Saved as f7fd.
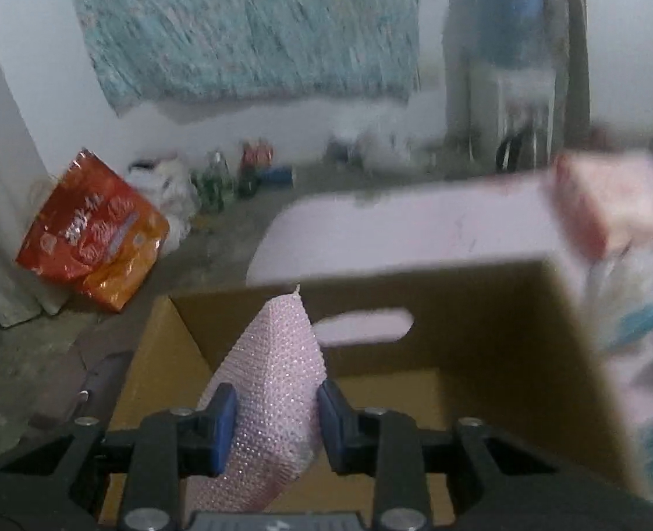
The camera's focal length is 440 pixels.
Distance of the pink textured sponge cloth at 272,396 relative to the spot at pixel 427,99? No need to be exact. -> 174 centimetres.
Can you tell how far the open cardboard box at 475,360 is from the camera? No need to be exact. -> 35 centimetres.
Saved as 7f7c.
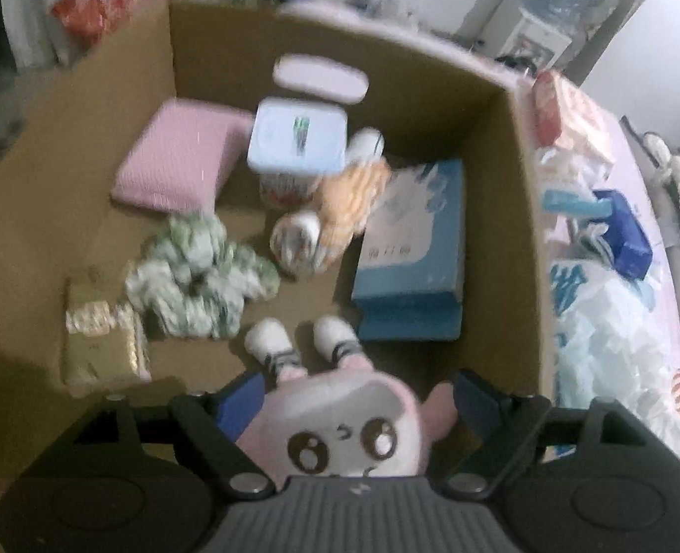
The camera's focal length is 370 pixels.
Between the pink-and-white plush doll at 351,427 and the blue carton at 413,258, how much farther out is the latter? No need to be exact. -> 9 centimetres.
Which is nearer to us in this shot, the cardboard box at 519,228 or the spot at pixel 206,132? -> The cardboard box at 519,228.
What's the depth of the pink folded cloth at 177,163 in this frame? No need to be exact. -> 25 centimetres.
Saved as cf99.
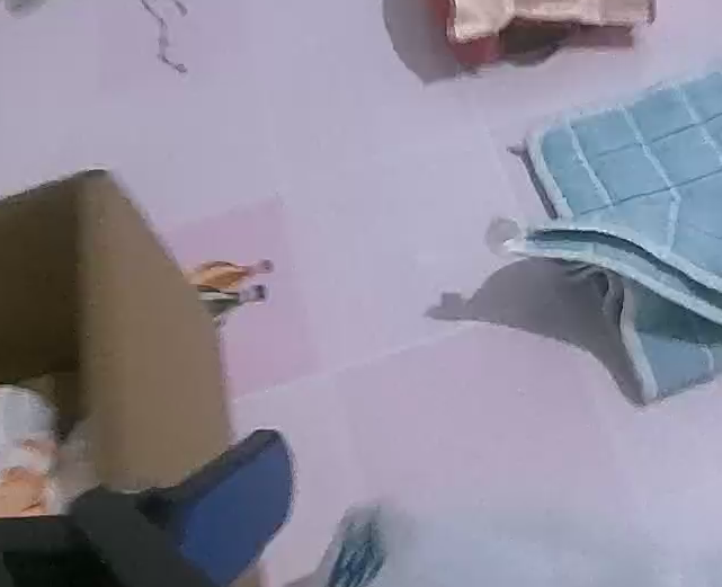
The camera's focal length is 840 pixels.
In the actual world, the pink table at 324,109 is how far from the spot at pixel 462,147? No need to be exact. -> 8 centimetres.
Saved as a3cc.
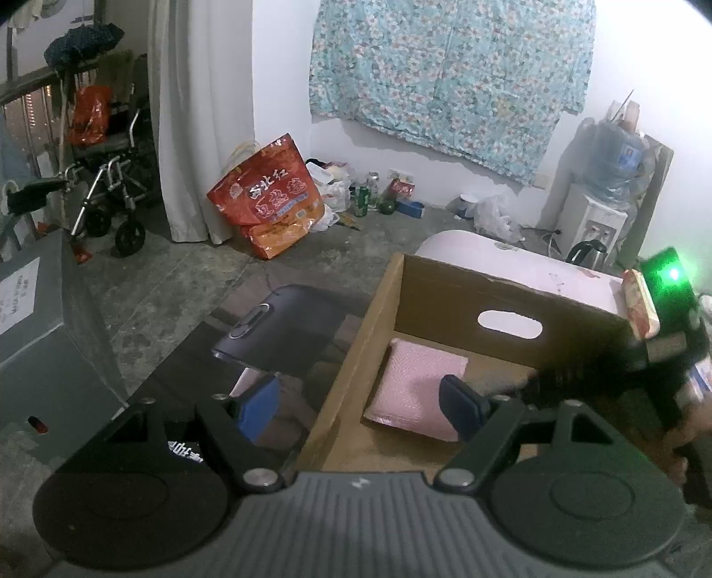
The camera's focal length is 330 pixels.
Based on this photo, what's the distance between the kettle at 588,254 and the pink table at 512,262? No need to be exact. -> 105 centimetres.
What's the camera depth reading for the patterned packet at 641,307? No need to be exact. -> 44 centimetres.
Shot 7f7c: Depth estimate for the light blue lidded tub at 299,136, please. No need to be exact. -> 24 centimetres.
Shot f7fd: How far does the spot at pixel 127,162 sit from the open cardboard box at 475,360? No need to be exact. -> 170 centimetres.
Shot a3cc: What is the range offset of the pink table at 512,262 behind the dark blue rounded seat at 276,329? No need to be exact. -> 11 centimetres.
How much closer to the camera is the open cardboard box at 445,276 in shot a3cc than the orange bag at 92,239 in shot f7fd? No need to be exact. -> 87 centimetres.
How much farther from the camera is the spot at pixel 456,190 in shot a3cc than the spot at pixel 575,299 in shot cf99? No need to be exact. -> 134 centimetres.
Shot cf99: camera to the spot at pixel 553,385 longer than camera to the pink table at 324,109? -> No.
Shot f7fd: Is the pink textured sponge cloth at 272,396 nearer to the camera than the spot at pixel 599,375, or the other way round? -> The pink textured sponge cloth at 272,396.
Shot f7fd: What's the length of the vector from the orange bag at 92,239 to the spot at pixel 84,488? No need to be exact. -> 135 centimetres.
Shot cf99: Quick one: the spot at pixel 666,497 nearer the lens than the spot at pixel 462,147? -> Yes.
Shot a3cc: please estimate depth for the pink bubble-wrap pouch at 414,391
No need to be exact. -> 32 centimetres.
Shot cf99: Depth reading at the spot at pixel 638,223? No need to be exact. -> 34 centimetres.
